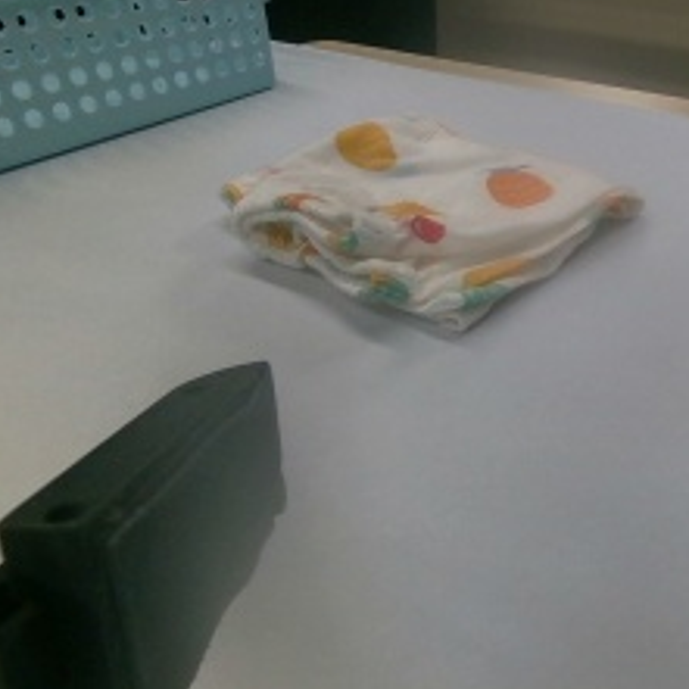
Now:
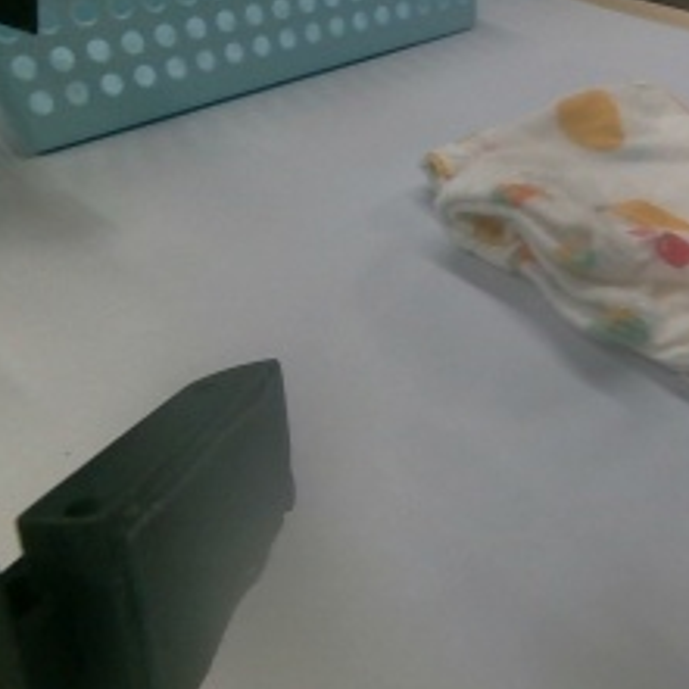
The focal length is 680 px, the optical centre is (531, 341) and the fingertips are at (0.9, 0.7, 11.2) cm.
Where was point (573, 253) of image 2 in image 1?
[340, 236]
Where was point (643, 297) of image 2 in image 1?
[404, 266]
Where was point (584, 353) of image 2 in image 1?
[362, 318]
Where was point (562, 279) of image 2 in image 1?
[337, 261]
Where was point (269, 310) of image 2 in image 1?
[85, 325]
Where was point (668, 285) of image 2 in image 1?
[427, 258]
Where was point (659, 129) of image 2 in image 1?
[428, 150]
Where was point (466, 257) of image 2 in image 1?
[264, 263]
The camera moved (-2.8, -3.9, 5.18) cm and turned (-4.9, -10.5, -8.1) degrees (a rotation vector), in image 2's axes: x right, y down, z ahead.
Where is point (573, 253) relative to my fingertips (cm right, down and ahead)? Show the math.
Match in image 1: (340, 236)
Lens distortion: small
Corrected for the turn = (340, 236) rotated by (4.9, 10.5, 8.1) degrees = (487, 163)
Shift in y = 163 − 253 = -90 px
Pixels from centre = 163 − 341 = -178 px
Depth = (focal length × move down − pixels from centre × move ahead) ÷ shift = (680 × (-3.9) − (-178) × 5.18) ÷ (-90) = (-2652 − (-922.04)) ÷ (-90) = -1729.96 ÷ (-90) = 19.2 cm
Right of the camera = (x − centre x) × depth ÷ focal length = (573 − 531) × 19.2 ÷ 680 = 1.2 cm
Down from the camera = (y − centre y) × depth ÷ focal length = (253 − 341) × 19.2 ÷ 680 = -2.5 cm
Offset = (right, down, depth) − fingertips = (1.2, -2.5, 19.2) − (0.9, 0.7, 11.2) = (0.3, -3.2, 8.0) cm
Between the fingers? no
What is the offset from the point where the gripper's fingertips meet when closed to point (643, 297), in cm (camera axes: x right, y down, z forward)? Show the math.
Match in image 1: (404, 266)
Lens distortion: small
Corrected for the turn = (404, 266) rotated by (4.9, 10.5, 8.1) degrees = (545, 200)
Shift in x = 545 − 643 = -98 px
Pixels from centre = 545 − 531 = 14 px
Depth = (focal length × move right − pixels from centre × move ahead) ÷ shift = (680 × (-2.8) − 14 × 5.18) ÷ (-98) = (-1904 − 72.52) ÷ (-98) = -1976.52 ÷ (-98) = 20.2 cm
Right of the camera = (x − centre x) × depth ÷ focal length = (643 − 531) × 20.2 ÷ 680 = 3.3 cm
Down from the camera = (y − centre y) × depth ÷ focal length = (297 − 341) × 20.2 ÷ 680 = -1.3 cm
Offset = (right, down, depth) − fingertips = (3.3, -1.3, 20.2) − (0.9, 0.7, 11.2) = (2.4, -2.0, 9.0) cm
Between the fingers? no
